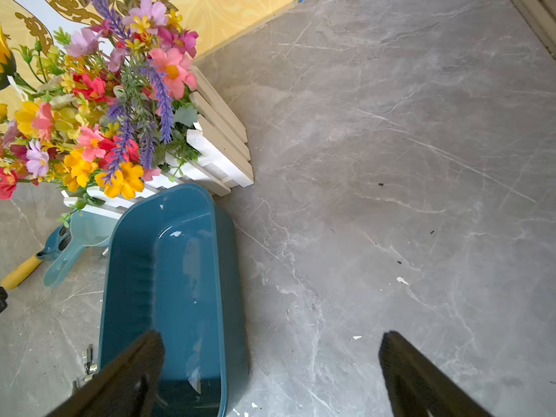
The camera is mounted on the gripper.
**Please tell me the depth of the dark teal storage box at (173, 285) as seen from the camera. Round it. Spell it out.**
Thirty-three centimetres.

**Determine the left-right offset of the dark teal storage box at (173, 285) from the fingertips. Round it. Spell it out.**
Left by thirteen centimetres.

